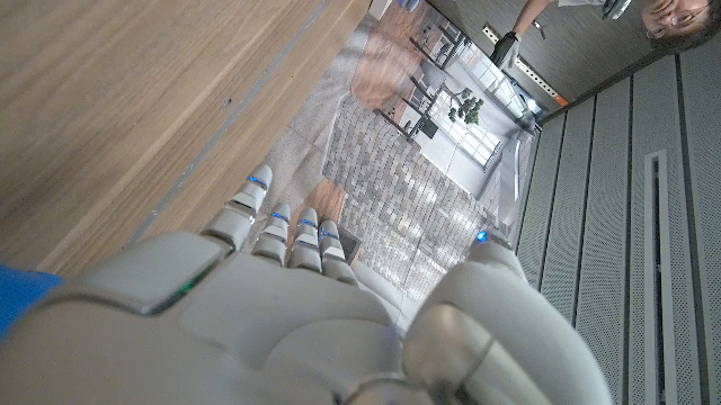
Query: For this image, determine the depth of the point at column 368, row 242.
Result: 67.7 centimeters
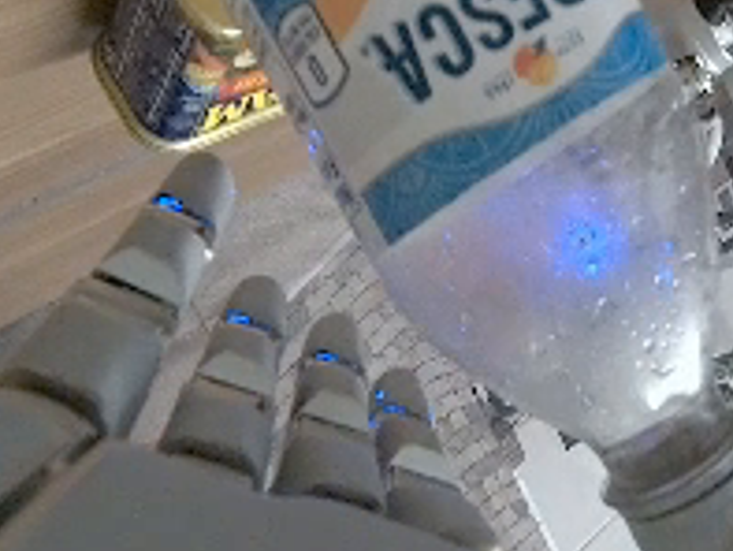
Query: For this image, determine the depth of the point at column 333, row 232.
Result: 88.2 centimeters
